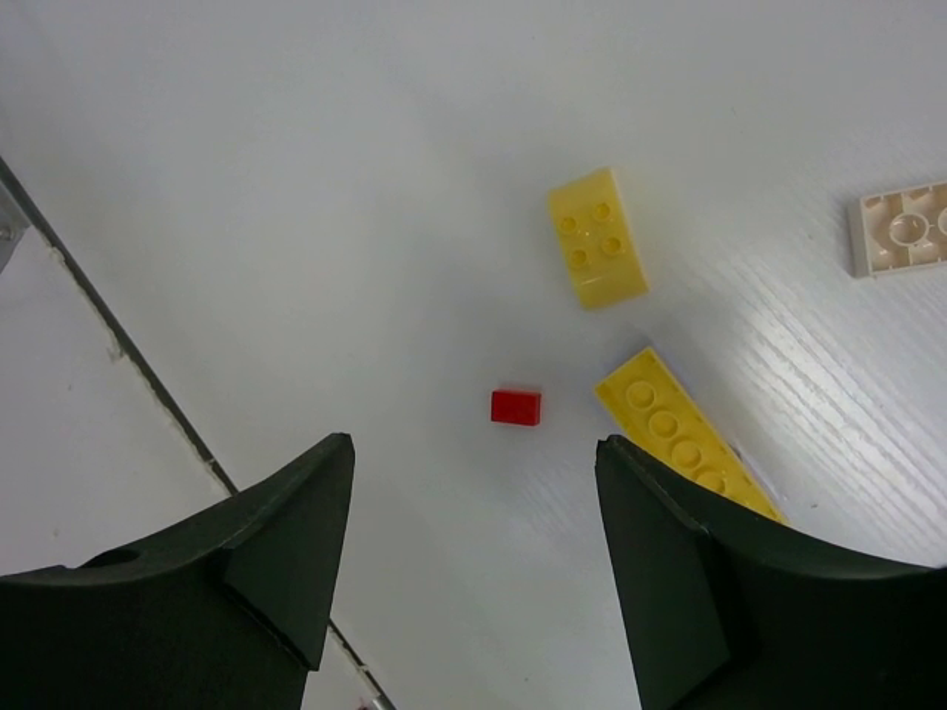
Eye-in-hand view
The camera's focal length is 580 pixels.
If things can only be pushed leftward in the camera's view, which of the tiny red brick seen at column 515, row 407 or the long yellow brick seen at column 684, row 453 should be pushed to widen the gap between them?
the tiny red brick
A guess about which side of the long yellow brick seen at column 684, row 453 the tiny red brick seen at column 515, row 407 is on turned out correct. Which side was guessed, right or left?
left
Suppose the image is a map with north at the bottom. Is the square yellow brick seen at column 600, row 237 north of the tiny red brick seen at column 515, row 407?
no
